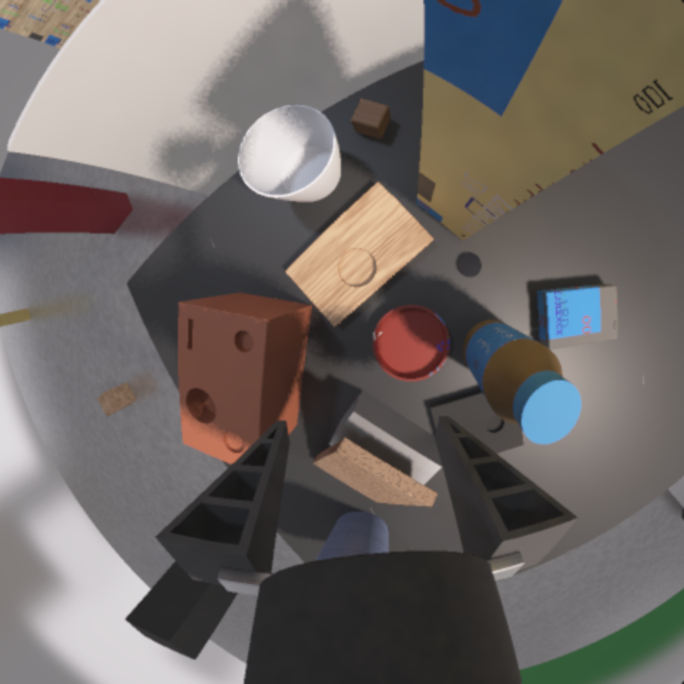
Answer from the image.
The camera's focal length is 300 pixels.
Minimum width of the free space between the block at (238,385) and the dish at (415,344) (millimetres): 52
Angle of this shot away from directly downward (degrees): 18
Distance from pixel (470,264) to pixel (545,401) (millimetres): 127
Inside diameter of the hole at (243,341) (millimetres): 13
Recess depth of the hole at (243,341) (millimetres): 6
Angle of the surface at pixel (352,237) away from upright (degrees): 90
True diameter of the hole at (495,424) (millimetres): 15
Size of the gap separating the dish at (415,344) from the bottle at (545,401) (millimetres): 12
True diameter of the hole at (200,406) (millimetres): 27
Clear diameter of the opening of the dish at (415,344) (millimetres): 53
